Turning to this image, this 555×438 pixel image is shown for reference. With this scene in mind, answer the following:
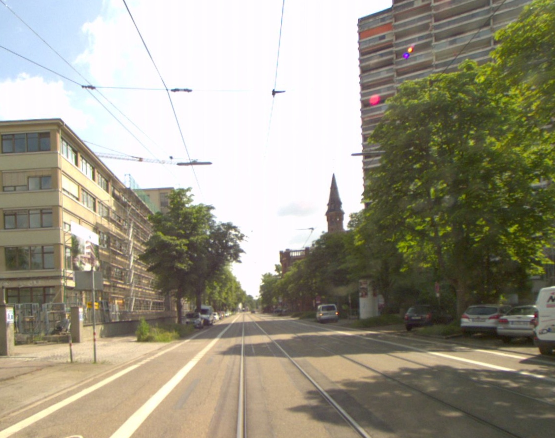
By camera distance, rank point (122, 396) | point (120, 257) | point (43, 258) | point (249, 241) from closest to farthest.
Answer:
point (122, 396), point (249, 241), point (43, 258), point (120, 257)

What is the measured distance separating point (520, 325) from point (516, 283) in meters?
16.6

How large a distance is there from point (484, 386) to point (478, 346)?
949 cm

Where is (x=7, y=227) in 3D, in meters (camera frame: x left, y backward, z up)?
(27.89, -43.98, -0.69)

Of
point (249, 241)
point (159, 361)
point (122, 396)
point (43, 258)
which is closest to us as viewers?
point (122, 396)

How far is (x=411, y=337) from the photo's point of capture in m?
22.8

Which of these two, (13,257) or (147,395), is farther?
(13,257)

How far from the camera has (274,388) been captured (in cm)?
908

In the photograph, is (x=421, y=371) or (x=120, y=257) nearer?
(x=421, y=371)

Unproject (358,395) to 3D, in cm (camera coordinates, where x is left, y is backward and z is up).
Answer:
(-148, -807, -325)

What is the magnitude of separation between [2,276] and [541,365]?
4563cm

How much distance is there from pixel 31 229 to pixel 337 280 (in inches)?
1397

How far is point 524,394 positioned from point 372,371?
148 inches

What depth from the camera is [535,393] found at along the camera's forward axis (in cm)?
825

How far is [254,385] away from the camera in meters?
9.51

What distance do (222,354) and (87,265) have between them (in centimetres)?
1436

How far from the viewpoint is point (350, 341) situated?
21.0 meters

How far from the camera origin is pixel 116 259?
61.5 meters

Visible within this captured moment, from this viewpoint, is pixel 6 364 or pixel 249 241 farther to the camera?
pixel 249 241

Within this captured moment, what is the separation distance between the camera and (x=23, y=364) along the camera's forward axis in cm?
1359

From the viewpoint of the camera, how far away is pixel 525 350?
52.8ft

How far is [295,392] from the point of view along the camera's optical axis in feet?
28.0

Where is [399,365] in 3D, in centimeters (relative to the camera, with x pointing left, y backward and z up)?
(-328, -1216, -399)
